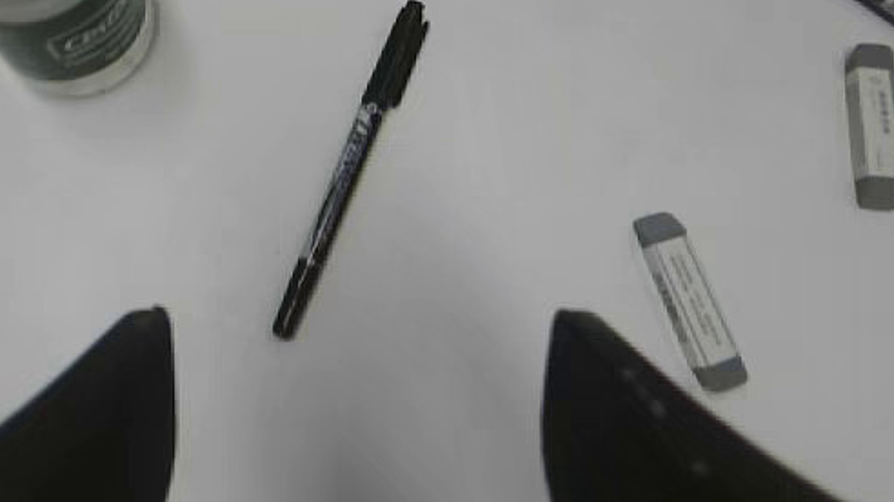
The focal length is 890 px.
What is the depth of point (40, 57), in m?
0.304
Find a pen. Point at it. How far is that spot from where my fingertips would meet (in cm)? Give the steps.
Where the fingertips would meet: at (359, 399), depth ≈ 12.0 cm
Pen: at (353, 168), depth ≈ 34.0 cm
Forward = object depth - fingertip depth = 34.0 - 12.0 = 22.0 cm
Right of the fingertips ≈ 0.3 cm
Down from the fingertips ≈ -2.3 cm
Distance = √(forward² + right² + down²) = √(22.0² + 0.3² + (-2.3)²) = 22.1 cm
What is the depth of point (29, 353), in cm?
32.4
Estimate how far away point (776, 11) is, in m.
0.377
